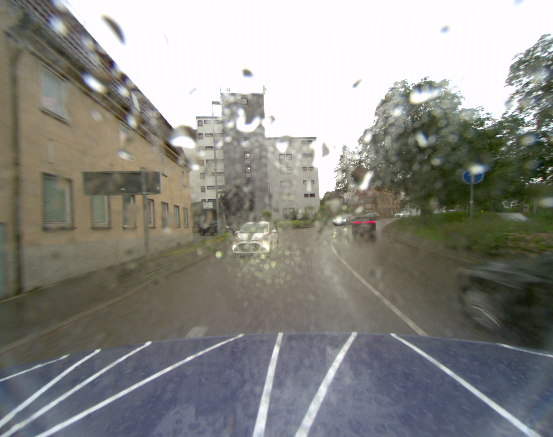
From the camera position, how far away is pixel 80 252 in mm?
7031

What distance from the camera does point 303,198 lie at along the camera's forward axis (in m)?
44.8

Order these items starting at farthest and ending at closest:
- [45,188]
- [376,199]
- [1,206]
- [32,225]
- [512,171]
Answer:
[376,199] → [512,171] → [45,188] → [32,225] → [1,206]

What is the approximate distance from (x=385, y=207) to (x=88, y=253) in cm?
5688

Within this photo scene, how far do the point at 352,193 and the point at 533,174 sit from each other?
56.4 metres

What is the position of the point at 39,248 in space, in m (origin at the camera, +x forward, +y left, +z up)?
(5.85, 6.16, -0.77)

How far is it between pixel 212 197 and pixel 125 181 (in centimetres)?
3979

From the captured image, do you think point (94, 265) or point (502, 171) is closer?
point (94, 265)

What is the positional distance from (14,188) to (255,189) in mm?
38746

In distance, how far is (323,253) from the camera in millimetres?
10360

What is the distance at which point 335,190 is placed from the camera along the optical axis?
7181 cm

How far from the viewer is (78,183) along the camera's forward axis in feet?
23.5

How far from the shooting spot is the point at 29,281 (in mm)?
5508

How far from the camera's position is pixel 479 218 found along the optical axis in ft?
88.1

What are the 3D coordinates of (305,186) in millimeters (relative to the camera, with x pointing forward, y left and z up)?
(44973, -6178, 6583)

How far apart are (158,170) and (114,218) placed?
4.77 metres

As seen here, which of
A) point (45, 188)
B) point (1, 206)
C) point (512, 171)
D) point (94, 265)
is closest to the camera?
point (1, 206)

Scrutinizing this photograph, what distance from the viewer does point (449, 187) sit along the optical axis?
1337 cm

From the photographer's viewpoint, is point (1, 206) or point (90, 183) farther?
point (90, 183)

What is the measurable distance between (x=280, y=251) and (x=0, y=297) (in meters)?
8.88

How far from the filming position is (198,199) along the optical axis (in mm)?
45660

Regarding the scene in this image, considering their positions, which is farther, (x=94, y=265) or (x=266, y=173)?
(x=266, y=173)

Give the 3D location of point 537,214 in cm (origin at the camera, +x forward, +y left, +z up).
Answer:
(2324, -2865, 42)
